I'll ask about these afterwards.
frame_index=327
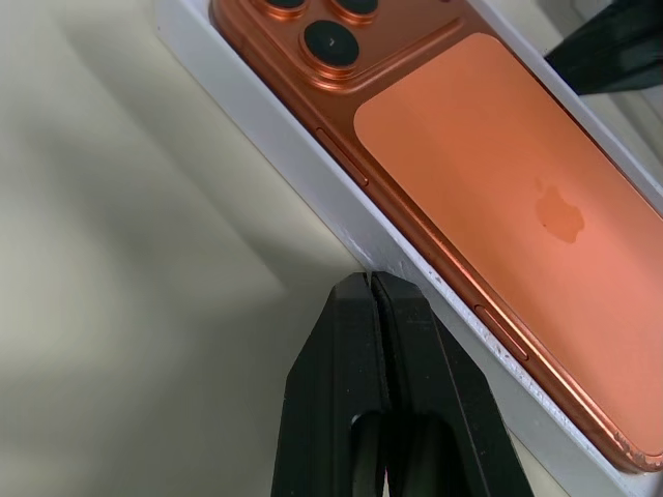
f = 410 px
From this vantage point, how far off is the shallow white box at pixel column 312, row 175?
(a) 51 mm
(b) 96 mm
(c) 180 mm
b
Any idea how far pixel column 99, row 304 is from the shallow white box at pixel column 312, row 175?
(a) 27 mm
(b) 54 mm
b
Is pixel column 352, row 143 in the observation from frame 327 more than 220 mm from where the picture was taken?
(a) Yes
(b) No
b
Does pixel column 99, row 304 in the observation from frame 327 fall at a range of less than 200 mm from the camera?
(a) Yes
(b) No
a
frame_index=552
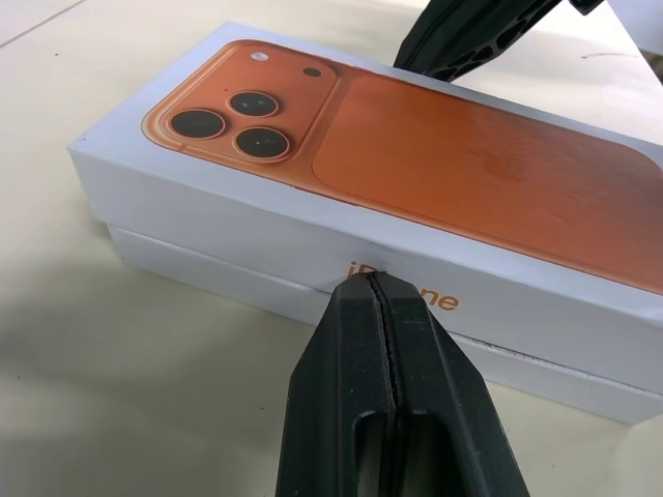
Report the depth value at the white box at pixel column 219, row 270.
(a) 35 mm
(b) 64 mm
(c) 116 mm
c
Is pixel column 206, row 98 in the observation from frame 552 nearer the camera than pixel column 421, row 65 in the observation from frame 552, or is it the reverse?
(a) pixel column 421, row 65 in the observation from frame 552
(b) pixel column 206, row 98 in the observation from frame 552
b
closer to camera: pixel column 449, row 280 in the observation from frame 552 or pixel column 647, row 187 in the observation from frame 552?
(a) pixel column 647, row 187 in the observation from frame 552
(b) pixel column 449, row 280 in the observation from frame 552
b
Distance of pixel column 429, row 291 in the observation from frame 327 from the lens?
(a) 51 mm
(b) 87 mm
b
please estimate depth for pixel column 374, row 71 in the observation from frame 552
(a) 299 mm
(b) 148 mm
b
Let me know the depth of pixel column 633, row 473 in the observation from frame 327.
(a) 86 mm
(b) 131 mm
a
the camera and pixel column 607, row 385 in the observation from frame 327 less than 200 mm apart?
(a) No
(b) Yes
b
